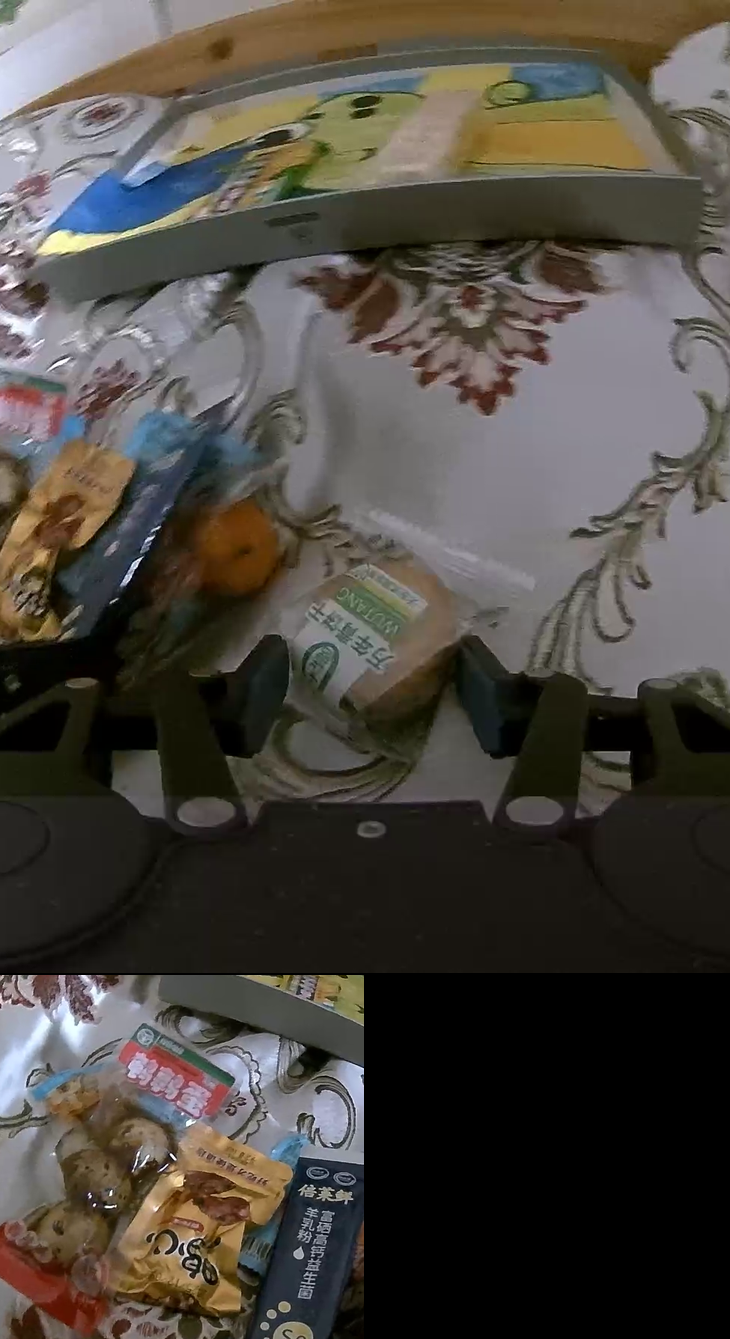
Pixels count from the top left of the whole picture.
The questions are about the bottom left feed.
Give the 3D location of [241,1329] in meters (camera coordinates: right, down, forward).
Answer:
(0.024, 0.074, 0.159)

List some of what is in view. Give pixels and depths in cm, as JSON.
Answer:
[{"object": "gold packet", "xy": [187, 1239], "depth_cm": 17.5}, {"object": "navy sachet", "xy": [311, 1260], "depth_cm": 15.9}, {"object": "grey tray", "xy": [349, 1034], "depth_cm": 25.4}]

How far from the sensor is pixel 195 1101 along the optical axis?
0.678 feet

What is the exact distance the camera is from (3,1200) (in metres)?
0.166

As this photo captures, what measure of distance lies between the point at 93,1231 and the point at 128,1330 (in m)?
0.043

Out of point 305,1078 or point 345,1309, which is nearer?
point 345,1309

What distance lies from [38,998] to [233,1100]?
0.140 m

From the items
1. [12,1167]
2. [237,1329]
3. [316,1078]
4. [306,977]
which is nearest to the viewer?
[237,1329]

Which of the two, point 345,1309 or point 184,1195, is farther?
point 184,1195

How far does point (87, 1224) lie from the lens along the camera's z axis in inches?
6.34

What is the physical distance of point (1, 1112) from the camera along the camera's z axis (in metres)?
0.194

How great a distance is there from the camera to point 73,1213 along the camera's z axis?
0.161 meters

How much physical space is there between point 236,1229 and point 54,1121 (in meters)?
0.113

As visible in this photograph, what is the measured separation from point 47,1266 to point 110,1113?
0.079m

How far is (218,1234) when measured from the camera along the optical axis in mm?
180

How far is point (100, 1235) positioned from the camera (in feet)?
0.536

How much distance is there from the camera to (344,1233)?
164mm

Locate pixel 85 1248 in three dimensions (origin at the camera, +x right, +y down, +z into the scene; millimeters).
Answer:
(-40, 35, 157)
